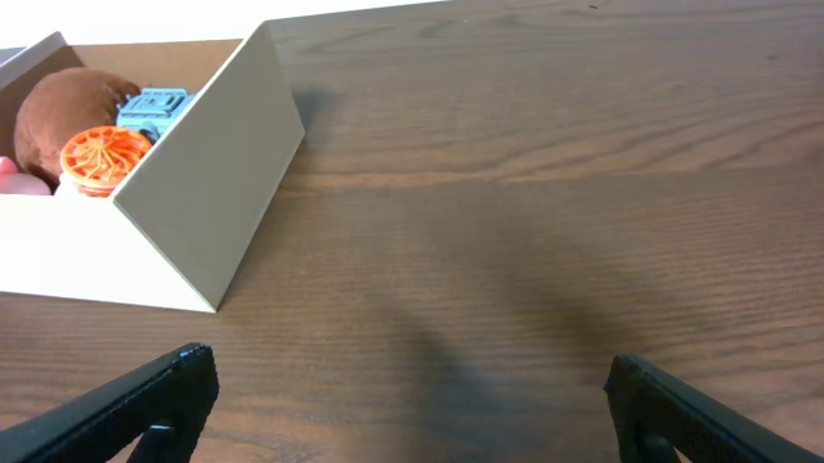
L/R of the box at column 193, row 205 w.r.t. gripper:
Left.
the box at column 193, row 205 depth along approach from fingertips:
0.15 metres.
